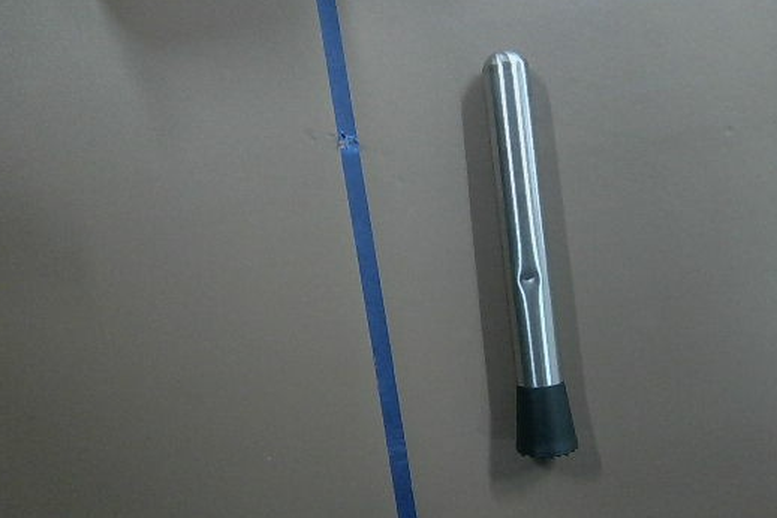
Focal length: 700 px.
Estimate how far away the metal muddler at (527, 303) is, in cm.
35.5
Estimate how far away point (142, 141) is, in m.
0.36
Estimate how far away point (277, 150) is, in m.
0.36
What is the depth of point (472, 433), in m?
0.37
